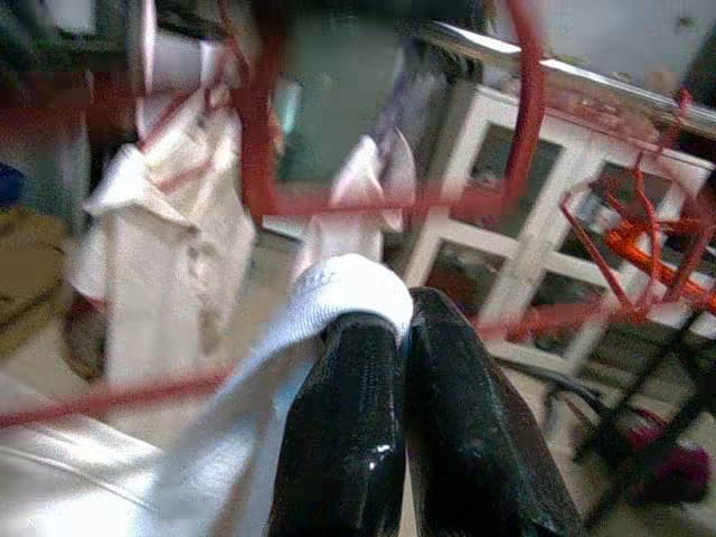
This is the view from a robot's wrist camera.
i need the depth for the white shirt at <346, 285>
Answer in cm. Round it. -> 8
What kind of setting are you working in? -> A cluttered indoor room.
distance from the spot at <380, 324> to the white shirt at <346, 285>? Answer in cm. Round it. -> 1
Tell me the distance from the viewpoint to the spot at <291, 382>. Answer in cm. Round it. -> 9
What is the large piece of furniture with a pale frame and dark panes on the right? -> It is a cabinet with paned doors.
I'd like to know the distance between the spot at <337, 356> and the spot at <291, 382>. Answer in cm. Round it. -> 3
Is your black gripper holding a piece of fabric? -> Yes, there is white fabric held at the tips of my gripper.
